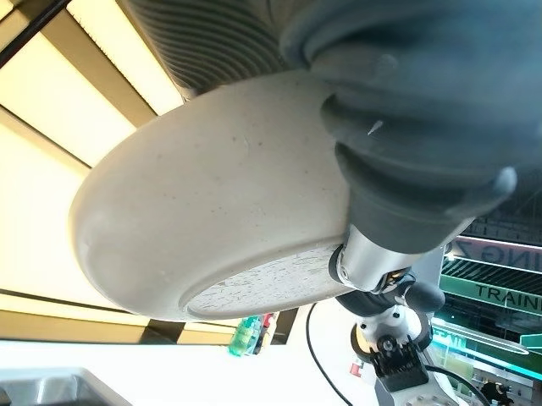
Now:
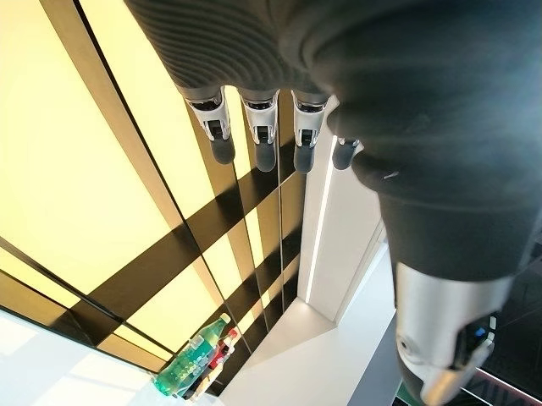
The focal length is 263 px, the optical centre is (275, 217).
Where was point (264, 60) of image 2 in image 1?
on the gripper
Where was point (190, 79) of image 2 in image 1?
on the gripper
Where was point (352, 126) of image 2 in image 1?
on the gripper
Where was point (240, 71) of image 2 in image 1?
on the gripper
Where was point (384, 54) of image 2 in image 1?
on the gripper
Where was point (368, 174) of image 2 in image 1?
on the gripper
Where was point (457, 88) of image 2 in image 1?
on the gripper
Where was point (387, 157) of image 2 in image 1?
on the gripper
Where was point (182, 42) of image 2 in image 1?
on the gripper
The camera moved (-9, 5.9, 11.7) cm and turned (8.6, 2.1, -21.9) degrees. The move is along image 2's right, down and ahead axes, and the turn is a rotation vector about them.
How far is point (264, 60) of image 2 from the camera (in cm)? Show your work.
Match in image 1: it moves with the camera, so can't triangulate
Depth by eye ≈ 6.2 cm
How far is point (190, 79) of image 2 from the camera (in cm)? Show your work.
Match in image 1: it moves with the camera, so can't triangulate
Depth by eye ≈ 7.7 cm
